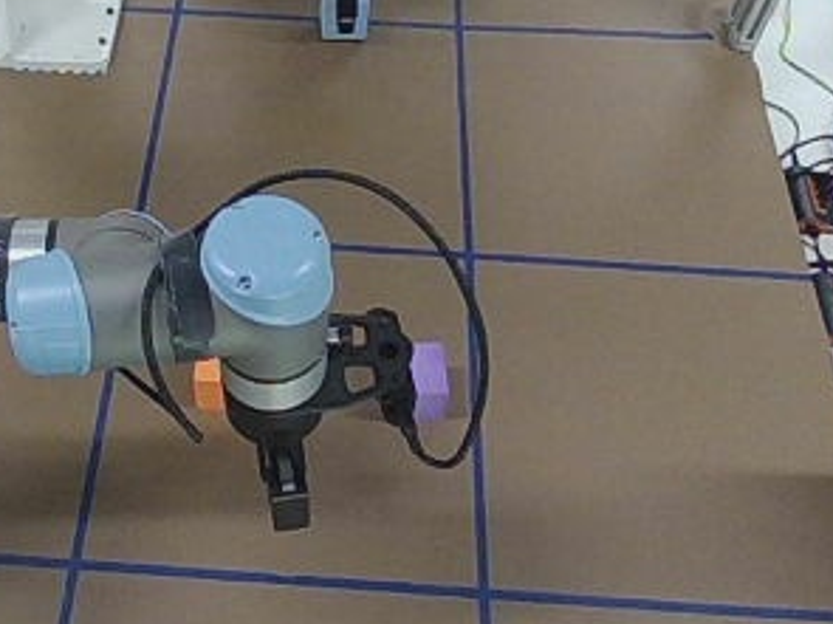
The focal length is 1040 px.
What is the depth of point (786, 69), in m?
1.564
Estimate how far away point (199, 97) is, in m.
1.383
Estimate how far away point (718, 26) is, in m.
1.439
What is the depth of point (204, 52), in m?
1.432
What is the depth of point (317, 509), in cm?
105.3
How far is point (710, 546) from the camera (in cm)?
103.2
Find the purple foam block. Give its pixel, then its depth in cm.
(433, 402), 108.1 cm
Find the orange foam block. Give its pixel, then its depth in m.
(210, 399), 1.099 m
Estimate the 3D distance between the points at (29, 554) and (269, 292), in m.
0.565
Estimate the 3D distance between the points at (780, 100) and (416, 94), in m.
0.568
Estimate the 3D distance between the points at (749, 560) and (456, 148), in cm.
58.7
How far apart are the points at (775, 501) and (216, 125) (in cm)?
77.8
